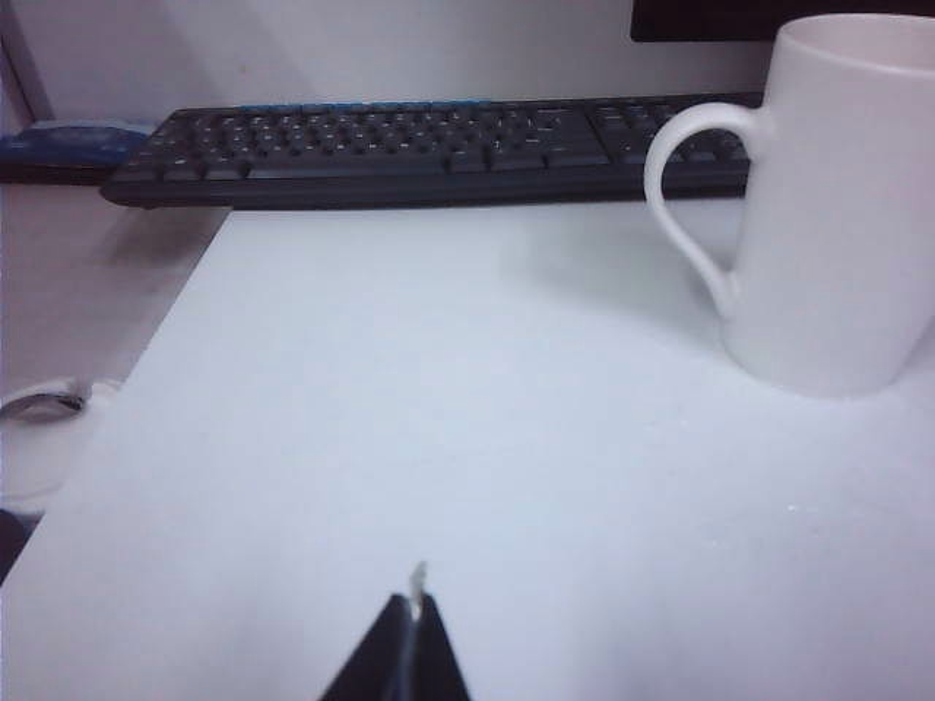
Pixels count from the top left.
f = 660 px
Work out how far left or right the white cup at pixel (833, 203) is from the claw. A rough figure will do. right: 12 cm
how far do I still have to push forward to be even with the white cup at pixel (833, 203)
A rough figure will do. 15 cm
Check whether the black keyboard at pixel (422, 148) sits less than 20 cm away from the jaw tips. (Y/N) N
